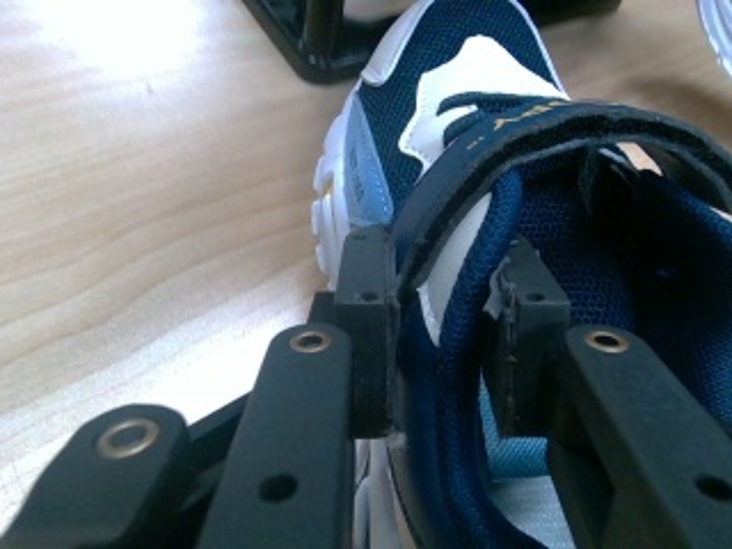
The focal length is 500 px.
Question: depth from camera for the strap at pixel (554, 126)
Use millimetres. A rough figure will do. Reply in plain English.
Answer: Relative to the camera, the strap at pixel (554, 126) sits at a depth of 90 millimeters.

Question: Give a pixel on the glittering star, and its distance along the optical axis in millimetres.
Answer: There isn't a glittering star in this view.

